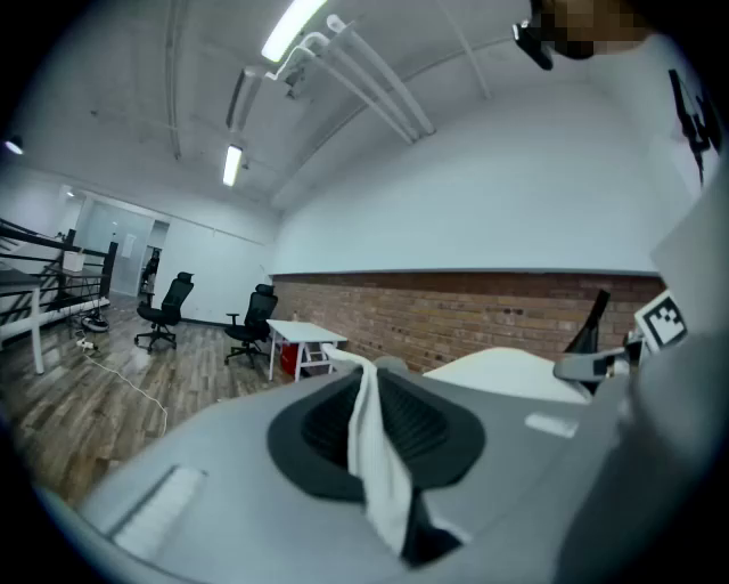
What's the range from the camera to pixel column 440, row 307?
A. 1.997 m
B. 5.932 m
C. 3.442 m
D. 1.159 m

D.

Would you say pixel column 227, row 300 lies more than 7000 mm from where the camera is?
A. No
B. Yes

A.

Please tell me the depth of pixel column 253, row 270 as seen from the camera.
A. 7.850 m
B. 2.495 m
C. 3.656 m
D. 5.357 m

C.

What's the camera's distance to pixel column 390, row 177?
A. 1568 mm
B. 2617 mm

A.

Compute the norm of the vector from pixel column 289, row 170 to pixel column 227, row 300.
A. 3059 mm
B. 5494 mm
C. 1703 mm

A.

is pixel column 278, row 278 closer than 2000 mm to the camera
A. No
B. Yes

A.

